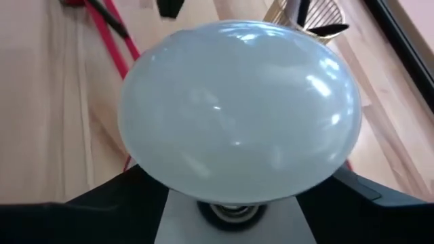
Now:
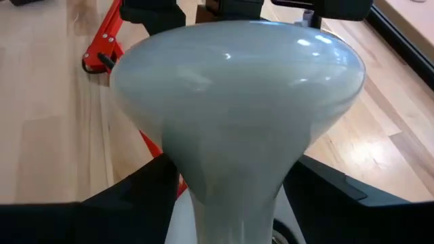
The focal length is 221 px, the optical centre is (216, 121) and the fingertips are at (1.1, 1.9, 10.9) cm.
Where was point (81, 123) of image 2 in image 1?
[54, 59]
